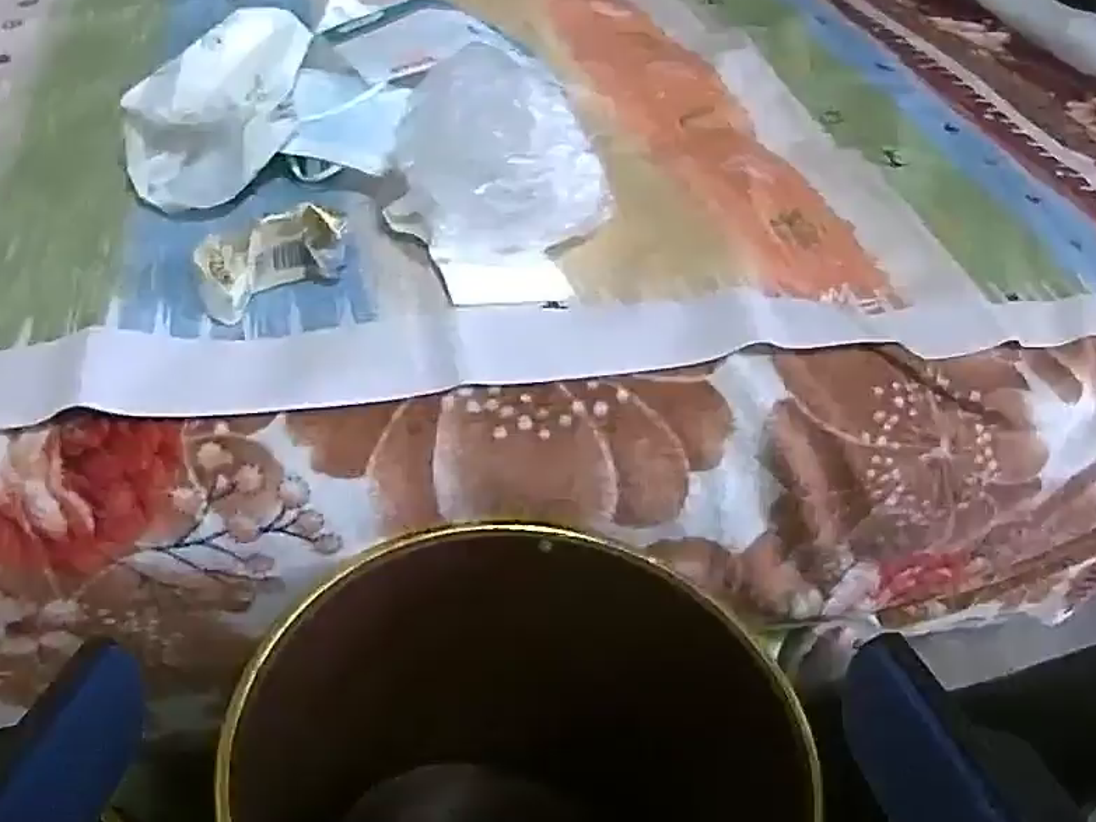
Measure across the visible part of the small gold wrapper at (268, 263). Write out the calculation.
Physical size: about 7.1 cm
Edges: (200, 288), (345, 236)
Apparent size = sqrt((345 - 200)^2 + (288 - 236)^2) = 154 px
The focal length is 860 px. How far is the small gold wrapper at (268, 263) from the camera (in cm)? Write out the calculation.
Distance = focal length * physical size / apparent size = 860 * 7.1 / 154 = 39.6 cm
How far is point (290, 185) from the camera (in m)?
0.45
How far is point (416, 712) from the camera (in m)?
0.49
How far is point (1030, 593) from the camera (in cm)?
77.5
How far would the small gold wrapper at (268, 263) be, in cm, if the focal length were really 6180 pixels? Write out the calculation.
Distance = focal length * physical size / apparent size = 6180 * 7.1 / 154 = 284.9 cm
